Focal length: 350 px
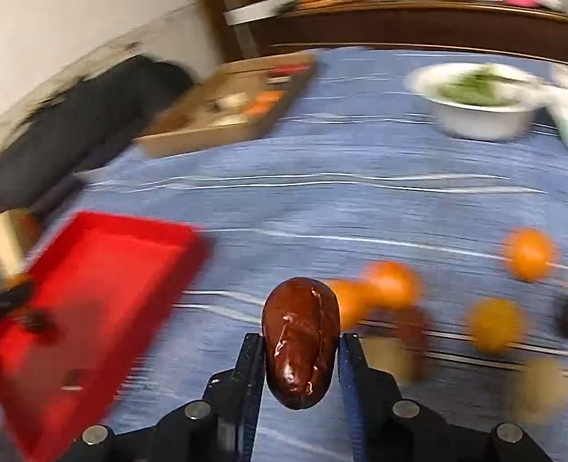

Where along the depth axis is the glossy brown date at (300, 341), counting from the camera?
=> Approximately 4.2 inches
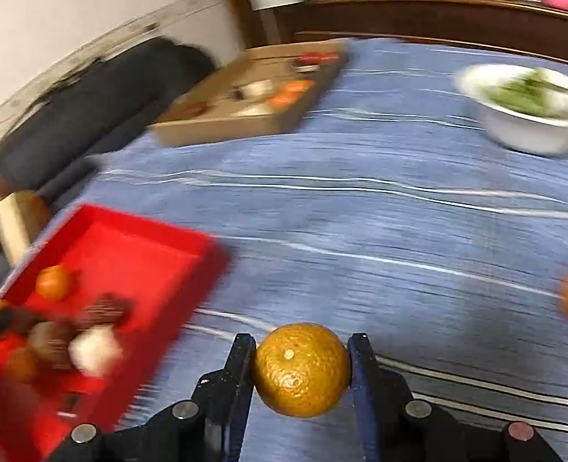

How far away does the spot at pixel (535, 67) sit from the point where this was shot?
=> Approximately 14.6 inches
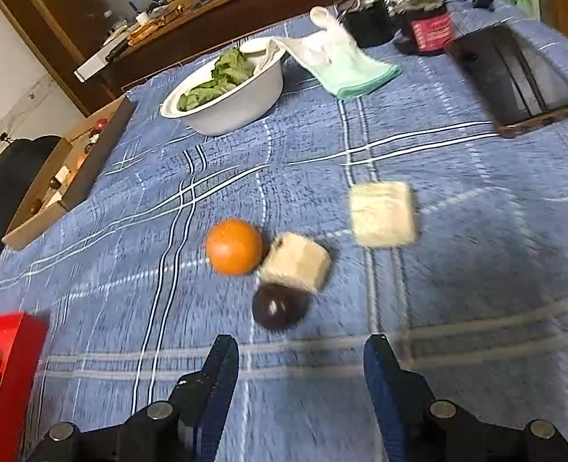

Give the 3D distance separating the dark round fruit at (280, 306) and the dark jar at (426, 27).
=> Approximately 11.5 inches
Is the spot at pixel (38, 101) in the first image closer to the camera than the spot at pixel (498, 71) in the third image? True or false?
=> False
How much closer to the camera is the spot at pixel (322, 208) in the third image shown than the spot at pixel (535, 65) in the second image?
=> 6.0 inches
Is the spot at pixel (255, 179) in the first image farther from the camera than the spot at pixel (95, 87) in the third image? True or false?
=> False
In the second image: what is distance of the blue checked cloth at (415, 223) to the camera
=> Approximately 9.3 inches
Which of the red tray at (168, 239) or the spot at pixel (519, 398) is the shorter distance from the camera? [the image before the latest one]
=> The spot at pixel (519, 398)
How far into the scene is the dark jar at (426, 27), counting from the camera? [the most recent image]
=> Approximately 10.7 inches
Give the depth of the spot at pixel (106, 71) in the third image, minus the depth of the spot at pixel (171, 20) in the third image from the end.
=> -15.1 inches
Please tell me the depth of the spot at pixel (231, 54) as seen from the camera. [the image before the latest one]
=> Approximately 59.2 inches
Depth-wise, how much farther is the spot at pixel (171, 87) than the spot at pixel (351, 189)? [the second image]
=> Approximately 34.8 inches
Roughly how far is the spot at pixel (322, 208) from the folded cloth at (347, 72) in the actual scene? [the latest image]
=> Approximately 6.0 inches
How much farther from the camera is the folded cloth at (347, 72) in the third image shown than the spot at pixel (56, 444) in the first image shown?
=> 5.0 inches
